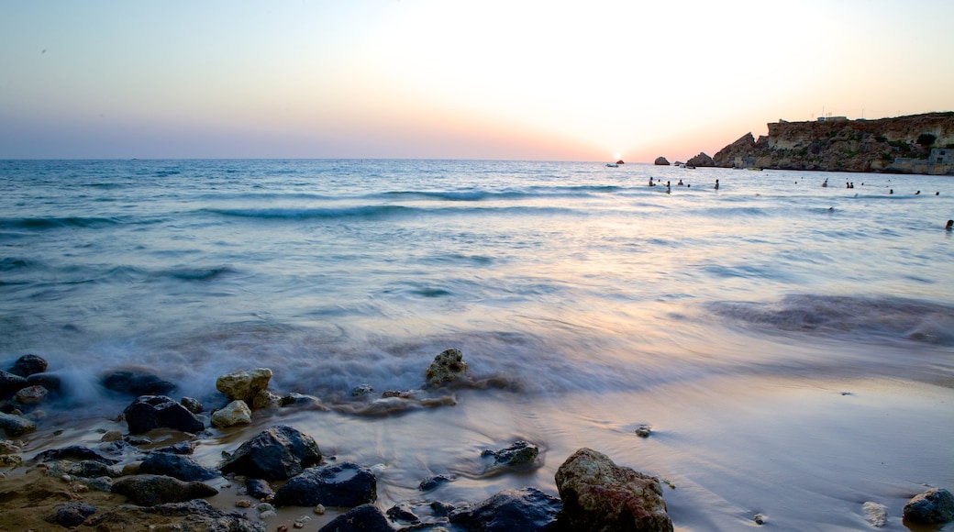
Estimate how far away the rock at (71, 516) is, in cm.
285.7
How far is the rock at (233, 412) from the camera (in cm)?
455.5
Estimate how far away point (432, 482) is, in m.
3.570
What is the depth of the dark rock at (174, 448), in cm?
401.6
